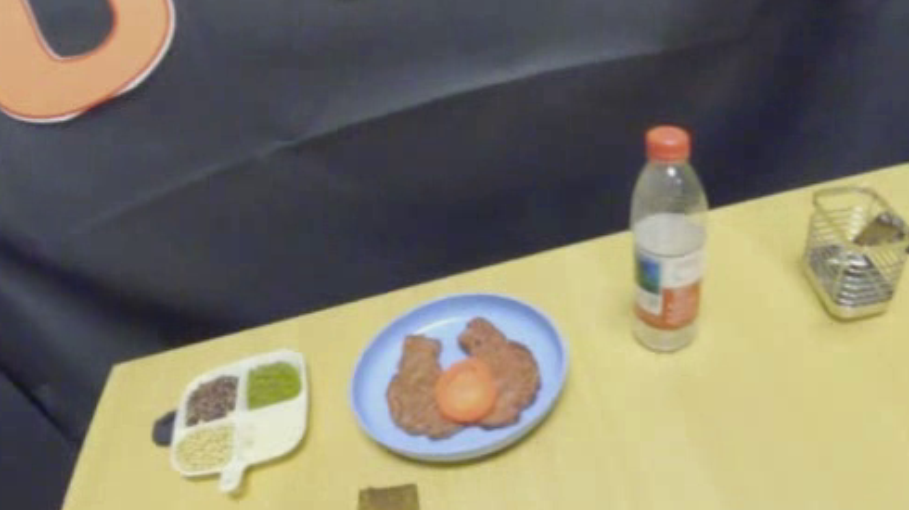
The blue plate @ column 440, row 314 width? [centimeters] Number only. 20.5
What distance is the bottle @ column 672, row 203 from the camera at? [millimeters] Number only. 421
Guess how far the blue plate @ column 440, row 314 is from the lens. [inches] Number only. 24.9
